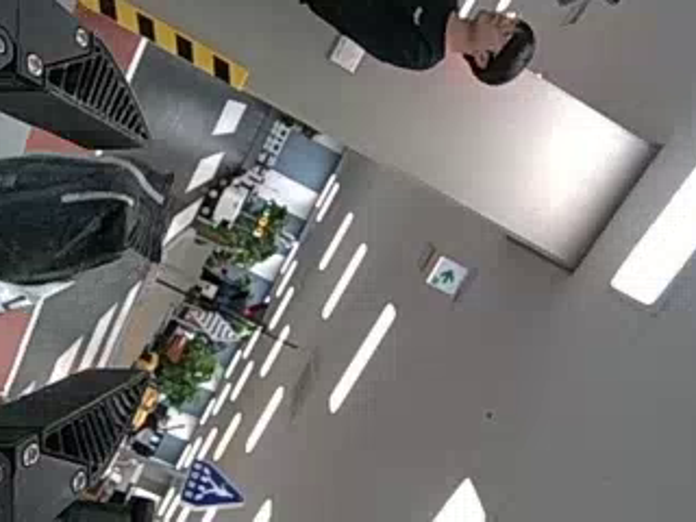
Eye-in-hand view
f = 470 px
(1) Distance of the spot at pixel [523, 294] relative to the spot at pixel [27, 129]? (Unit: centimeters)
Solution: Roughly 272.5 centimeters.
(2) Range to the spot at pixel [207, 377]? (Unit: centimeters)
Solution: About 968.7 centimeters from the camera.
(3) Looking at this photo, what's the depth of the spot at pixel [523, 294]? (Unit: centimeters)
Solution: Roughly 280.8 centimeters.
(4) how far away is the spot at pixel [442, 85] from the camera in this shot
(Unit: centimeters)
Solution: It's 217.5 centimeters away.
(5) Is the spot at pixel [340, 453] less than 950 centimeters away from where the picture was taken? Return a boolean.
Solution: True
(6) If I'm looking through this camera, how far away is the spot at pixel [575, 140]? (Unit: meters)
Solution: The camera is 2.289 meters from the spot at pixel [575, 140].
